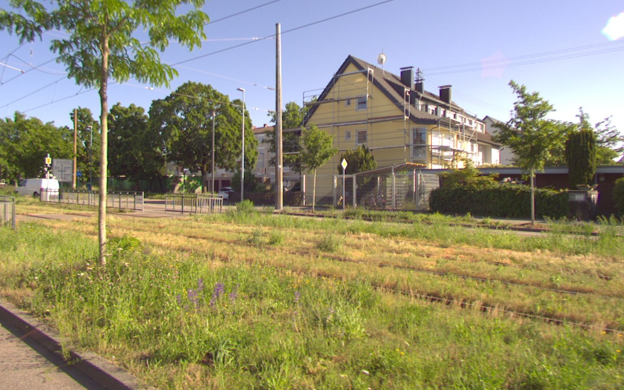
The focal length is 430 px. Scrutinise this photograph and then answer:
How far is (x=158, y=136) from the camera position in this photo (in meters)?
42.7

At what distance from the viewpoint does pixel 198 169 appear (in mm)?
48861

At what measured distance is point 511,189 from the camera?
21.1 meters

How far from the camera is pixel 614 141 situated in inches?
1340

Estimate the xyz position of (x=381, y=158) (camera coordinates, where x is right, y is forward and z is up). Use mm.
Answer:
(5280, 33508, 2769)

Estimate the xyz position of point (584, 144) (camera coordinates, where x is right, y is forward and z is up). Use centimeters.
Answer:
(1384, 2288, 256)

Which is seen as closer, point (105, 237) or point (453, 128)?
point (105, 237)

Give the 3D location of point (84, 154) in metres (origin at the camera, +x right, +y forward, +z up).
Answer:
(-31.98, 57.84, 5.55)

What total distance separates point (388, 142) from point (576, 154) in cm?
1277

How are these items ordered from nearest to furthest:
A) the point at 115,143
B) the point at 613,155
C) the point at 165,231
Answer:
the point at 165,231
the point at 613,155
the point at 115,143

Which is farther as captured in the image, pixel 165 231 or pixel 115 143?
pixel 115 143

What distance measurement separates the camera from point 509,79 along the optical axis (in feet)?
56.6

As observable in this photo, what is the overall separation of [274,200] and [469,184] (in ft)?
43.0

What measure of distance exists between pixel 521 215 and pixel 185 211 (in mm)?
15826

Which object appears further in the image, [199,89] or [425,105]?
[199,89]

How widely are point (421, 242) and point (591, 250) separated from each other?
3.27m

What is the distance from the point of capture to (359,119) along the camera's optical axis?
3457 centimetres

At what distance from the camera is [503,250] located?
884cm

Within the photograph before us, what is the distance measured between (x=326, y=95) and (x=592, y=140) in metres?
19.7

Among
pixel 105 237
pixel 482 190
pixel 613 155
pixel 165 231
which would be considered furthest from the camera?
pixel 613 155

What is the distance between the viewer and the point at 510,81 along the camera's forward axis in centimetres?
1749

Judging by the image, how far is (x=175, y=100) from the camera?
43855 mm

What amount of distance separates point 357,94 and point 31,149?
40.9m
